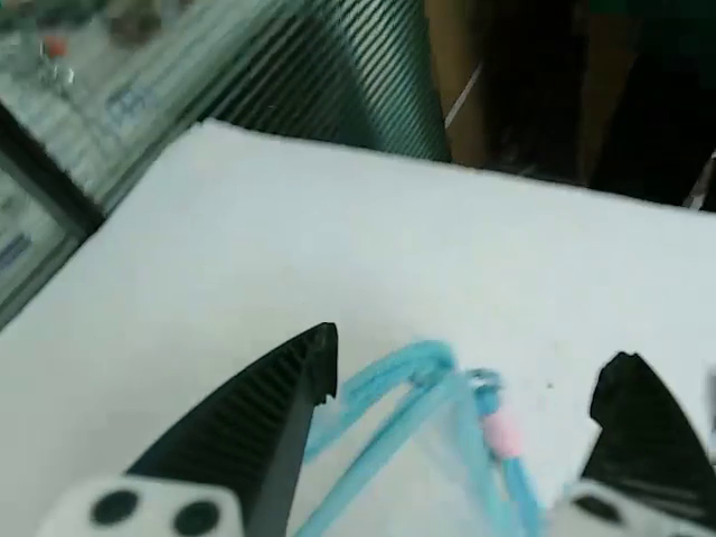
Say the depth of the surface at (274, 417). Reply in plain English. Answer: Its depth is about 9.9 cm.
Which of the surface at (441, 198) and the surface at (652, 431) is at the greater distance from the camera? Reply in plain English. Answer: I think the surface at (441, 198).
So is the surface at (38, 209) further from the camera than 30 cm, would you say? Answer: Yes.
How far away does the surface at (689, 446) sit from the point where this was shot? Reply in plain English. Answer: The surface at (689, 446) sits about 9.1 cm away.
